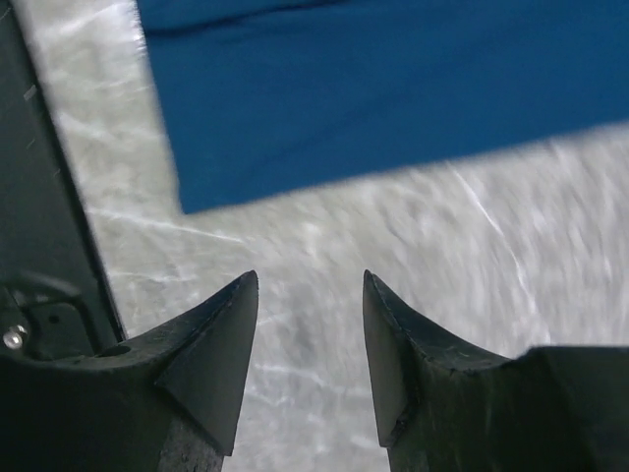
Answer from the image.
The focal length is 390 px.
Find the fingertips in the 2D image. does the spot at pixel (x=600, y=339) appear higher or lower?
lower
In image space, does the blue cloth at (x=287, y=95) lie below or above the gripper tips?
above
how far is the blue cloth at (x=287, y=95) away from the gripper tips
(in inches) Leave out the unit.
5
